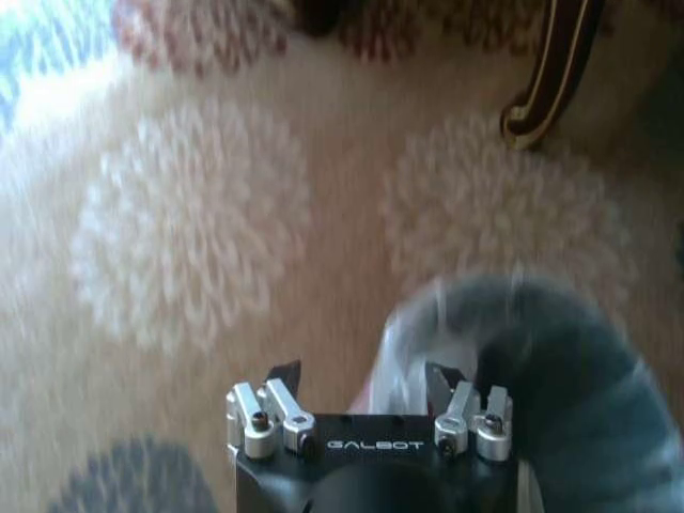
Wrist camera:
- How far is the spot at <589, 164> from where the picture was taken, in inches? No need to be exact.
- 28 in.
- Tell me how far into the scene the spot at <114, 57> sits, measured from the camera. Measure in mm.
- 842 mm.
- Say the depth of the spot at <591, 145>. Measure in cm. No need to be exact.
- 74 cm.
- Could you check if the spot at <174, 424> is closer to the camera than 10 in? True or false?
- False.
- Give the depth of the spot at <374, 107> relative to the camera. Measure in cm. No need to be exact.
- 79 cm.
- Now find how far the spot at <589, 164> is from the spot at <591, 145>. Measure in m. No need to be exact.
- 0.05 m.
